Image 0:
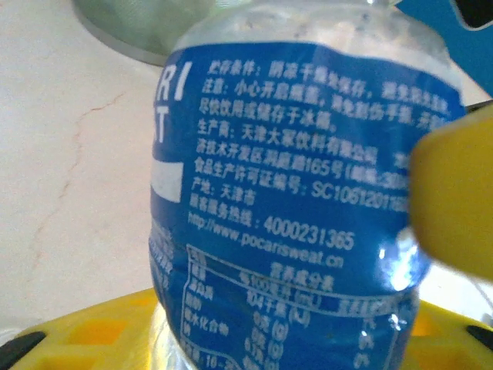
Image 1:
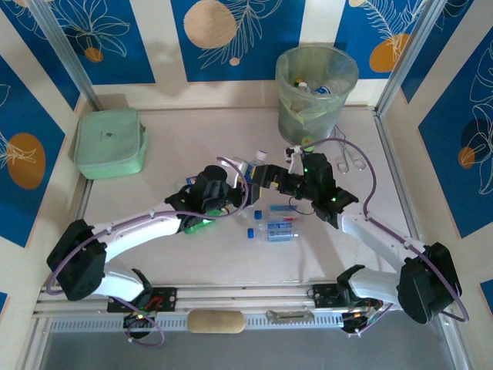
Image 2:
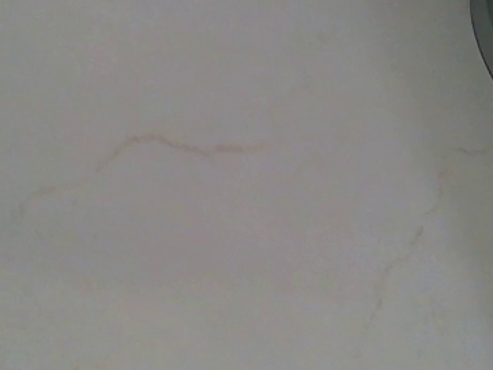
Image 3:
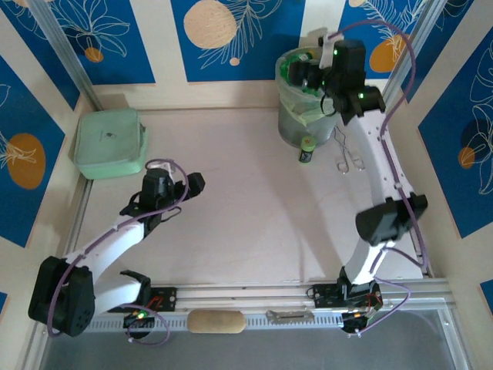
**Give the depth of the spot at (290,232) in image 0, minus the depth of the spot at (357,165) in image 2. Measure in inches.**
-10.5

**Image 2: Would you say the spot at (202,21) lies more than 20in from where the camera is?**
no

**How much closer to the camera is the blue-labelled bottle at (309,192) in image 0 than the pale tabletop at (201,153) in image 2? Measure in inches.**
8.2

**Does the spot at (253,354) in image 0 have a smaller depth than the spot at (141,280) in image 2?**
yes

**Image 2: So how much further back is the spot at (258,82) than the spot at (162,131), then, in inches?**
1.9

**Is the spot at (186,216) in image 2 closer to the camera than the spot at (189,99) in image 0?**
no

